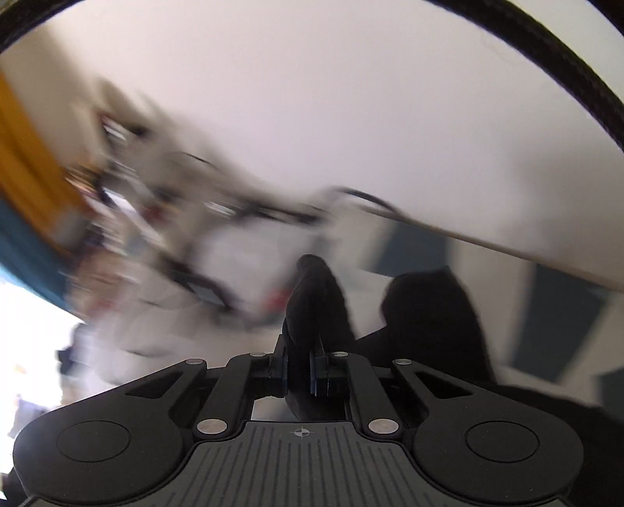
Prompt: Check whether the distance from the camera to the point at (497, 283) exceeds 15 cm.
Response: Yes

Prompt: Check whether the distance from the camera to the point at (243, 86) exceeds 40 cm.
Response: No

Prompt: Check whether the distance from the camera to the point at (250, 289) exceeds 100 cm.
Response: No

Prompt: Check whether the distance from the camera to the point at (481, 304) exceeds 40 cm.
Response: No

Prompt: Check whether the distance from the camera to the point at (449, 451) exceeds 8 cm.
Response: No

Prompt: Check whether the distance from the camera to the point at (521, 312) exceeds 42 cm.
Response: No

